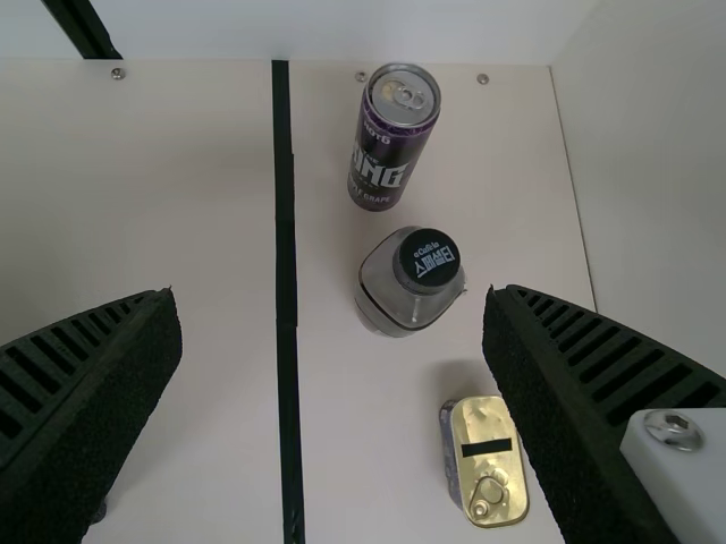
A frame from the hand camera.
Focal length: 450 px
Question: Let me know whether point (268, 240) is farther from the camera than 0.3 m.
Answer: Yes.

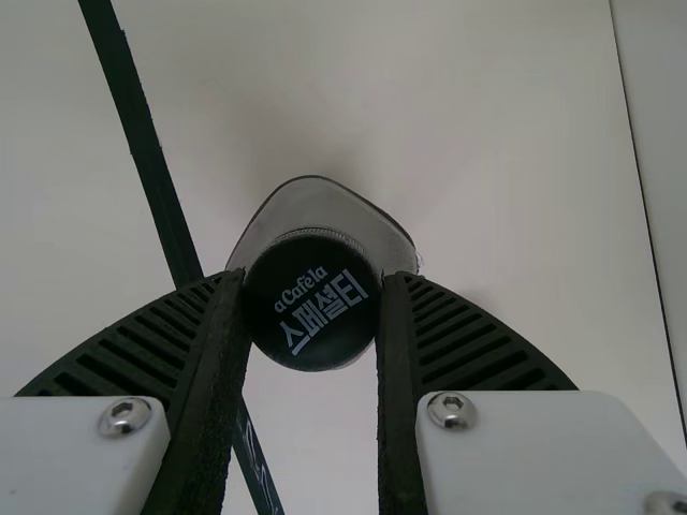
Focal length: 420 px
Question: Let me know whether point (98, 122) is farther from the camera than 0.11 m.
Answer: Yes.

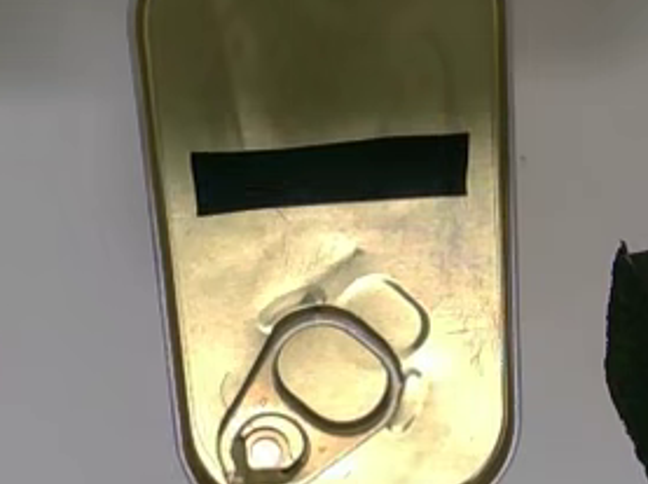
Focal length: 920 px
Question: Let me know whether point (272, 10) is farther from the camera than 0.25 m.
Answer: No.

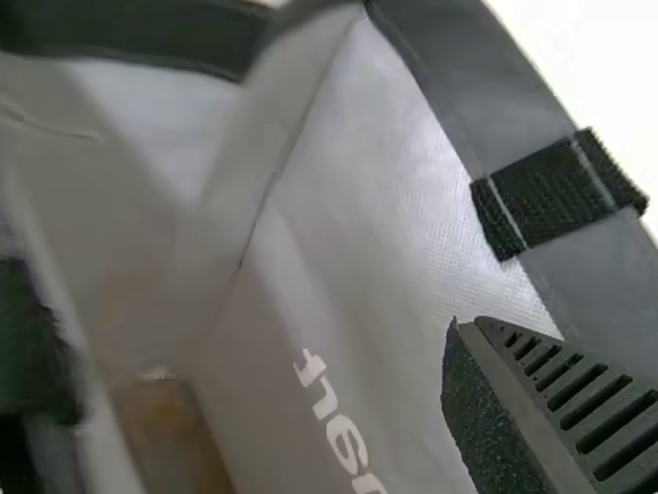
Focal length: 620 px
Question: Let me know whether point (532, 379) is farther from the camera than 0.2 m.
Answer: No.

